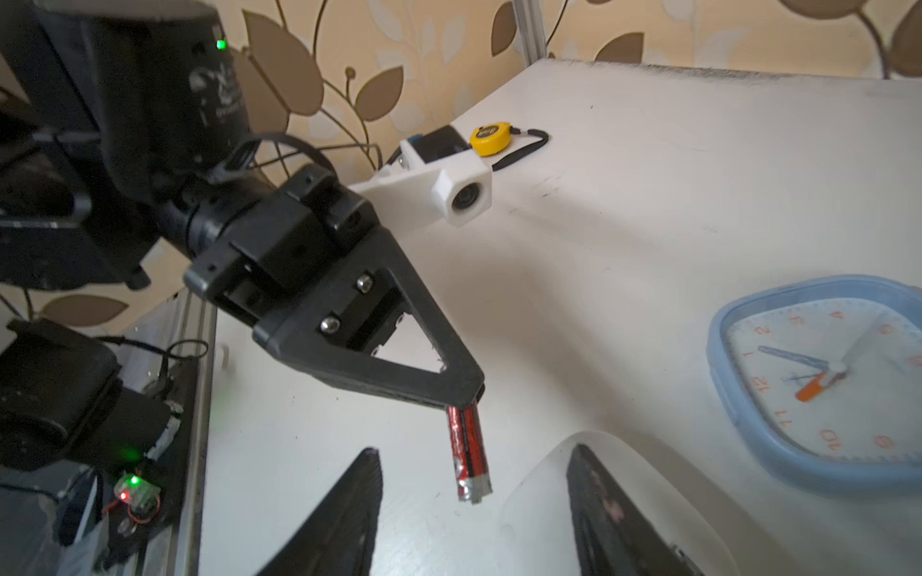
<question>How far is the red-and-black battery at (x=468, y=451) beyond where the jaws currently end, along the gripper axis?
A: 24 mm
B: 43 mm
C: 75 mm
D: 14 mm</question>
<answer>A</answer>
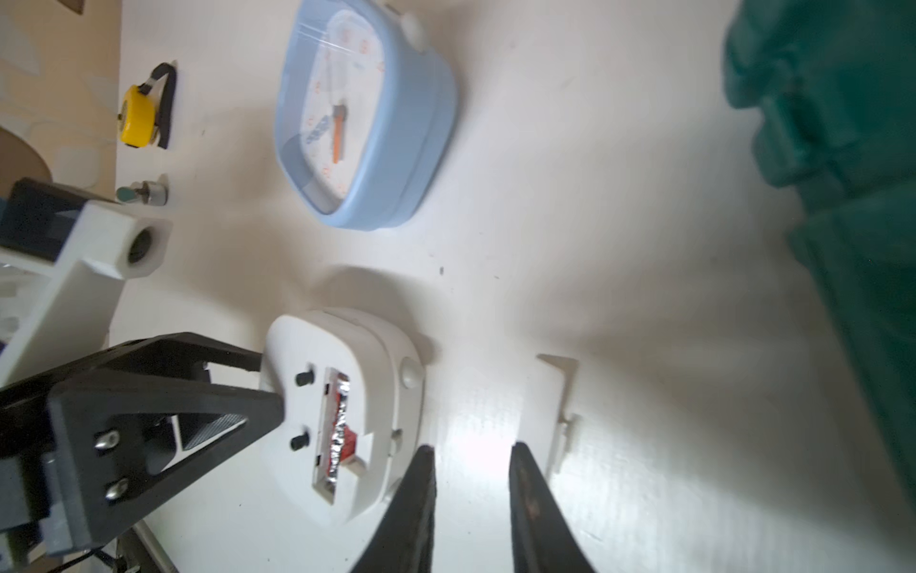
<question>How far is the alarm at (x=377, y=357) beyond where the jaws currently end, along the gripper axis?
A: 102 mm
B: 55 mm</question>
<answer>B</answer>
